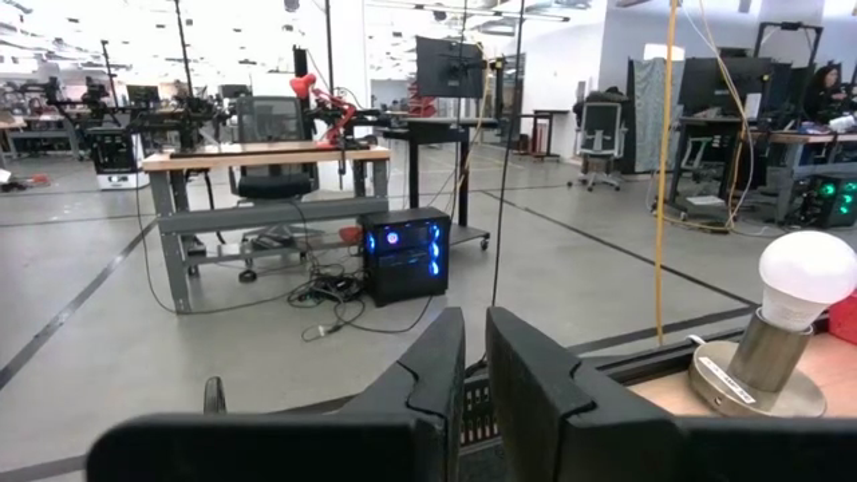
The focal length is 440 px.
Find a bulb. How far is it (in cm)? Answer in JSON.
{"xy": [808, 263], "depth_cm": 31.3}
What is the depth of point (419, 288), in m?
2.52
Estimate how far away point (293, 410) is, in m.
1.61
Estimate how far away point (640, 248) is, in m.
3.36
